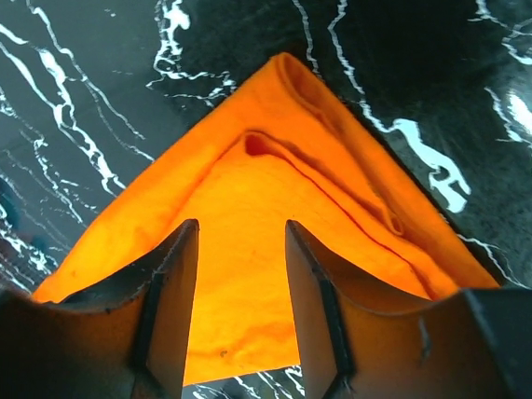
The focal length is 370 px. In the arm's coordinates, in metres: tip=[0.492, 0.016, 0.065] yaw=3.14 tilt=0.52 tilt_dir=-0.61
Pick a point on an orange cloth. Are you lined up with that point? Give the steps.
Orange cloth: pixel (281, 154)
Spot straight below the gripper: (279, 172)
Error right in the image ≈ 0.002 m
Error up in the image ≈ 0.013 m
Image right, in the arm's axes = (cos(yaw), sin(yaw)) = (cos(3.14), sin(3.14)) = (-1.000, 0.002)
Image up, in the arm's axes = (-sin(yaw), cos(yaw)) = (-0.002, -1.000)
Move = error right * image right + error up * image up = 0.002 * (-1.000, 0.002) + 0.013 * (-0.002, -1.000) = (-0.002, -0.013) m
Goal = tip + move = (0.492, 0.016) + (-0.002, -0.013) = (0.490, 0.003) m
Length of the move = sqrt((-0.002)^2 + (-0.013)^2) = 0.013 m
Lined up (within 0.02 m)? 0.013 < 0.02, so yes
